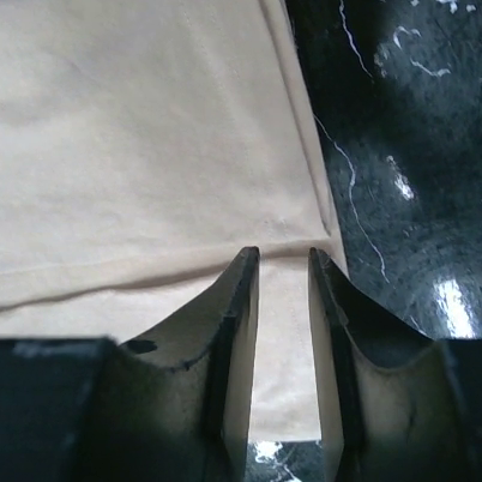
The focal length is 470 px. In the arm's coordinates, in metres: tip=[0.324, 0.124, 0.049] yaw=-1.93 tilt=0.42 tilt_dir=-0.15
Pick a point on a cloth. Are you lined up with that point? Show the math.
Cloth: pixel (108, 131)
Spot straight below the gripper: (292, 204)
Offset right in the image ≈ -0.068 m
Offset up in the image ≈ 0.030 m
Image right, in the arm's axes = (cos(yaw), sin(yaw)) = (cos(-1.93), sin(-1.93)) = (-0.352, -0.936)
Image up, in the arm's axes = (-sin(yaw), cos(yaw)) = (0.936, -0.352)
Move = offset right × image right + offset up × image up = -0.068 × (-0.352, -0.936) + 0.030 × (0.936, -0.352) = (0.052, 0.053) m
New position = tip + move = (0.324, 0.124) + (0.052, 0.053) = (0.376, 0.177) m
Length of the move = √(0.052² + 0.053²) = 0.074 m
Lined up (within 0.02 m)? 0.074 ≥ 0.02, so no
